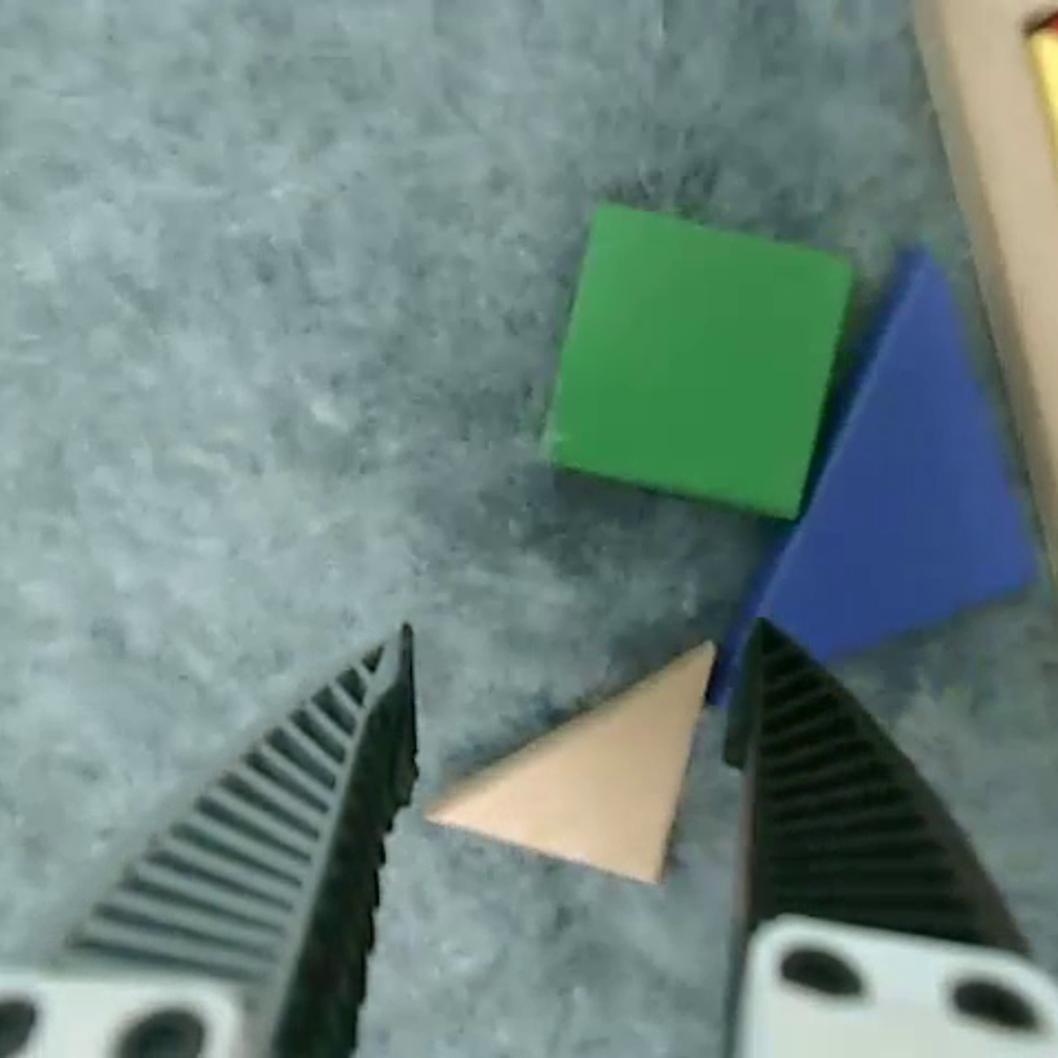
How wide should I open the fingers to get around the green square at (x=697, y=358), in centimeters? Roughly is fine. 4 cm
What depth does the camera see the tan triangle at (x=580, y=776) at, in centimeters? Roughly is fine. 14 cm
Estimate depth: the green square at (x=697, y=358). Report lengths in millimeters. 131 mm
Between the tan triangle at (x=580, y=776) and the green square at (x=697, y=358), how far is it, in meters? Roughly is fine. 0.06 m
